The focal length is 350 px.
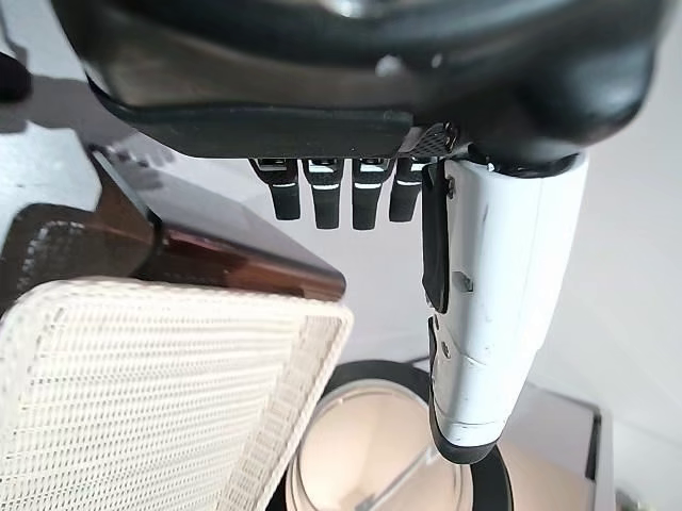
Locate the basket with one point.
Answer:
(161, 372)

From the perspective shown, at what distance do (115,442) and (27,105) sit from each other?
46.5 cm

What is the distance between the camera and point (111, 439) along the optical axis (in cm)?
30.9

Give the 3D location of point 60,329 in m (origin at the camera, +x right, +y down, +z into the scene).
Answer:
(-0.196, 0.053, 0.233)

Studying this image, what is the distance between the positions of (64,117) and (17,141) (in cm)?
6.7

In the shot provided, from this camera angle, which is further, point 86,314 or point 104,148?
point 104,148

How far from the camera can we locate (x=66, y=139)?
51.0 cm

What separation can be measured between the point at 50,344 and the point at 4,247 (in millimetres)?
382

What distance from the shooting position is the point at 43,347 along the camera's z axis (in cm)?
22.9

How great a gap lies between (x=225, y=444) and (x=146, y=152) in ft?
1.572

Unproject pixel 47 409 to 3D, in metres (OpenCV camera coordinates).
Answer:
(-0.222, 0.117, 0.253)

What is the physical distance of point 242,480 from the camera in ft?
1.460

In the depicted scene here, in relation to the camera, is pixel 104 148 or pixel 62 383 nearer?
pixel 62 383

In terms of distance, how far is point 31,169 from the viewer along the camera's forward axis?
48.4 centimetres

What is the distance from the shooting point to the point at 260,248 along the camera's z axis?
38.2cm

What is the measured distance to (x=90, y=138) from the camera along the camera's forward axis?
0.531 metres

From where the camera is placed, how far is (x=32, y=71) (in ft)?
1.535
